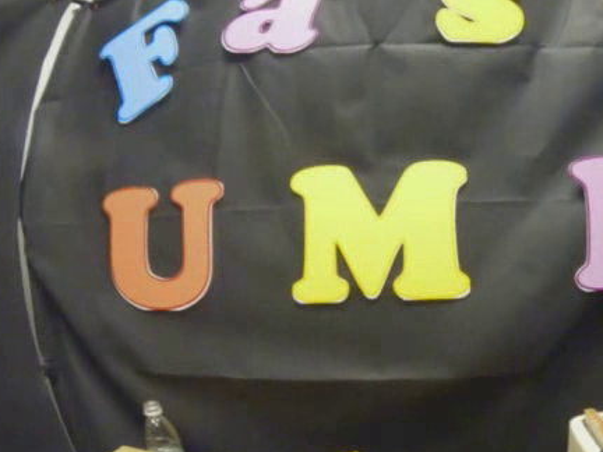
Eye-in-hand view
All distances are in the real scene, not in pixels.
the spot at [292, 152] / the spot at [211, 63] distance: 0.33 m
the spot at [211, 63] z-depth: 0.98 m
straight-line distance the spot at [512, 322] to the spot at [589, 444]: 0.35 m
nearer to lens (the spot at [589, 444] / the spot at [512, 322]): The spot at [589, 444]
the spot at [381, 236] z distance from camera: 0.88 m
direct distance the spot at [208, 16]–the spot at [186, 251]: 0.64 m
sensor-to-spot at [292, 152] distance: 0.94 m
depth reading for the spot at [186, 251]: 0.95 m
